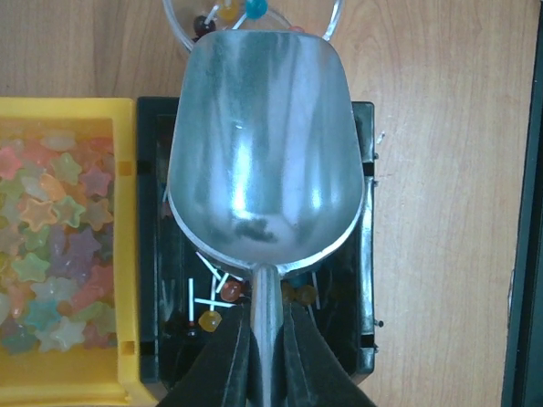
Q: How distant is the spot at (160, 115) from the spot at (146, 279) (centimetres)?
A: 8.1 centimetres
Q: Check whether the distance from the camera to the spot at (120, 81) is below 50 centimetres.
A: Yes
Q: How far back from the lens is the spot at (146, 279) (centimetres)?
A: 17.4 centimetres
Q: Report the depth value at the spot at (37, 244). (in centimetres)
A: 23.0 centimetres
